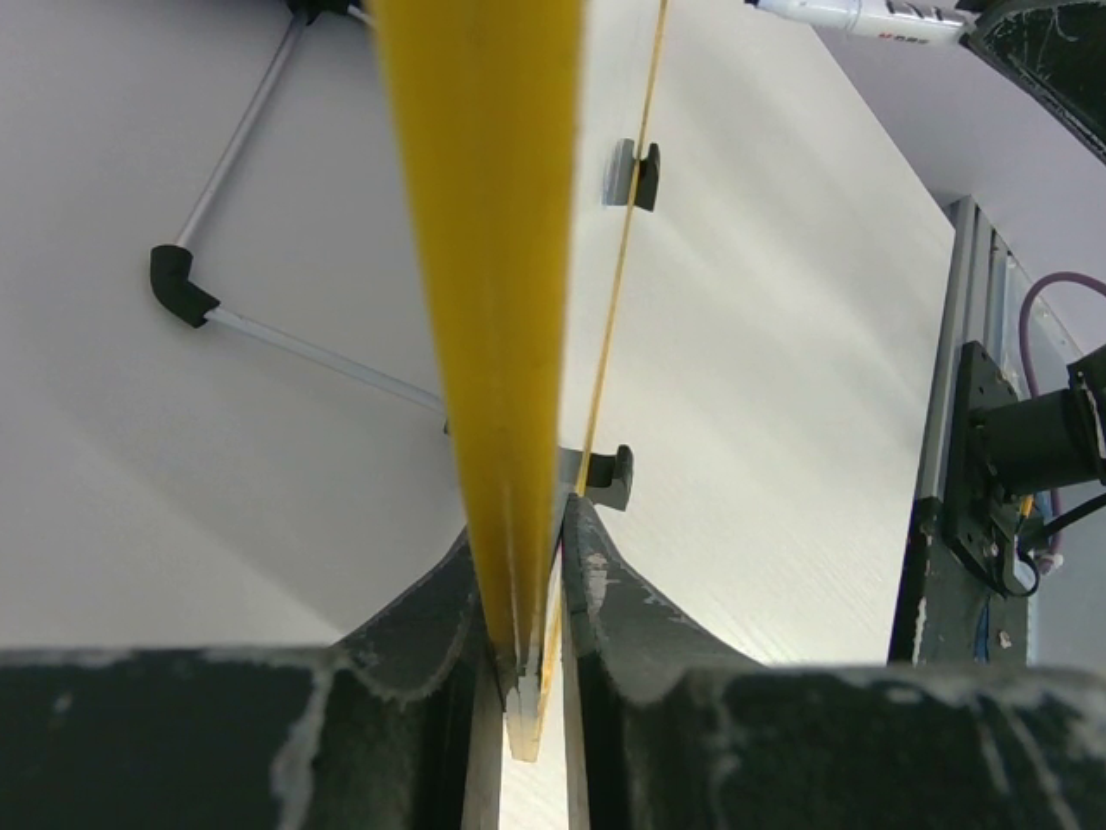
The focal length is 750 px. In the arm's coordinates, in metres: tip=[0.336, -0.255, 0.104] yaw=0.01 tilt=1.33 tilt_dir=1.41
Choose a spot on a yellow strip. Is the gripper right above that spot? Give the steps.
Yellow strip: pixel (483, 56)
Spot straight below the gripper: (354, 584)
Offset right in the picture ≈ -0.066 m (measured in the arm's xy plane; from this camera angle, the point appears right of the landing spot)
Offset up in the picture ≈ -0.008 m (measured in the arm's xy plane; from this camera angle, the point appears above the landing spot)
Picture right, in the arm's axes = (cos(yaw), sin(yaw)) = (cos(0.01), sin(0.01)) = (1.000, 0.010)
Picture up, in the arm's axes = (-sin(yaw), cos(yaw)) = (-0.010, 1.000)
Move = offset right × picture right + offset up × picture up = -0.066 × (1.000, 0.010) + (-0.008) × (-0.010, 1.000) = (-0.066, -0.009) m
Target = tip + move = (0.336, -0.255) + (-0.066, -0.009) = (0.270, -0.264) m
Distance to move = √((-0.066)² + (-0.009)²) = 0.067 m
Lined up (within 0.02 m)? 0.067 ≥ 0.02, so no
